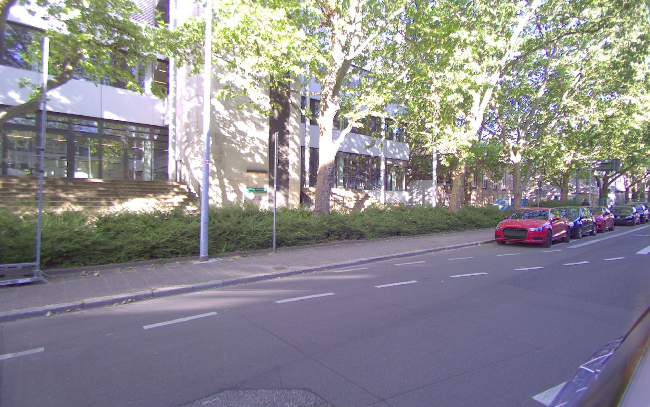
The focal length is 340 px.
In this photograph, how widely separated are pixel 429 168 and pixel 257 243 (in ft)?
111

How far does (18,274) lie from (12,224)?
163 centimetres

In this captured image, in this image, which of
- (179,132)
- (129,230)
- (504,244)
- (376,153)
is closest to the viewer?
(129,230)

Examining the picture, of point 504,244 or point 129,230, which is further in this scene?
point 504,244

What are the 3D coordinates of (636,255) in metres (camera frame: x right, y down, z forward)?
(8.99, 1.54, 9.57)

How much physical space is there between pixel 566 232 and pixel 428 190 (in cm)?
3018

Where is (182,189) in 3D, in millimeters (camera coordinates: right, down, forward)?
(-6469, -465, 15751)

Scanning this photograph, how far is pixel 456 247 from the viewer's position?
11.8 metres

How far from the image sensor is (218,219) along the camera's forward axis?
9841mm

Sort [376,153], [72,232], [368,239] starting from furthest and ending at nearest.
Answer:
[376,153], [368,239], [72,232]

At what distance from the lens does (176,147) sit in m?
17.5

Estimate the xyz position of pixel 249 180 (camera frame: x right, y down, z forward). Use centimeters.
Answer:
(-378, -99, 1780)

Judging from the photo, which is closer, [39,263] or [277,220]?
[39,263]

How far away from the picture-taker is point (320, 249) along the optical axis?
988cm

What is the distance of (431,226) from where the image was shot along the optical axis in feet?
47.8

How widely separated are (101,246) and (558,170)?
107 ft

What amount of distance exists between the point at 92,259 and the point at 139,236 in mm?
978

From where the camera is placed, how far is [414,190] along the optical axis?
44745 mm

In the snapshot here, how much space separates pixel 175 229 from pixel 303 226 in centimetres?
382

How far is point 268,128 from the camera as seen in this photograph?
60.7 ft

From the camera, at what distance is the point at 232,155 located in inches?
676

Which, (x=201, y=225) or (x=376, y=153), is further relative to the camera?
(x=376, y=153)

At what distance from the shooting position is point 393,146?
3305 cm
